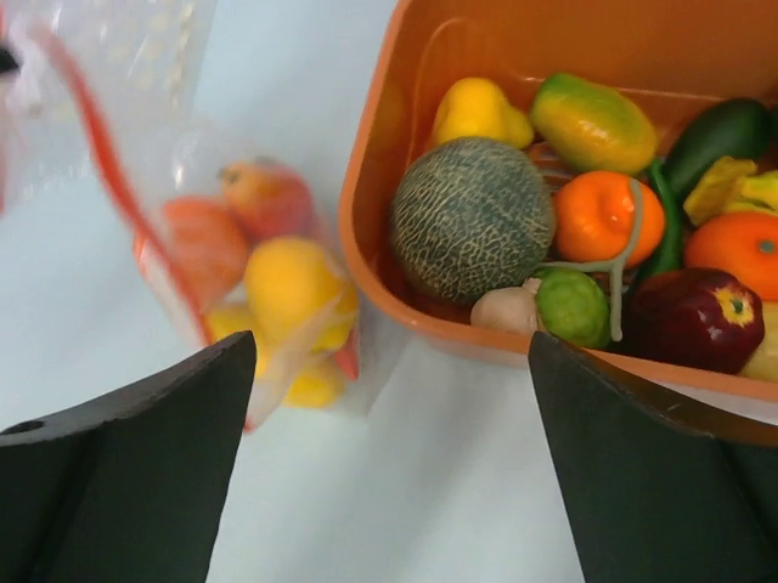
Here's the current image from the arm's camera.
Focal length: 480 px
(1) Which way does the dark red apple need to move, left or right, to be horizontally centred in the photo?
Solution: Left.
(2) vertically in the picture, does the dark red apple go down or up to reach the netted melon?
Solution: Up.
(3) Would a person carrying the netted melon over to the yellow fruit at (292,286) have to move it toward the right or the left side of the photo?
Solution: Left.
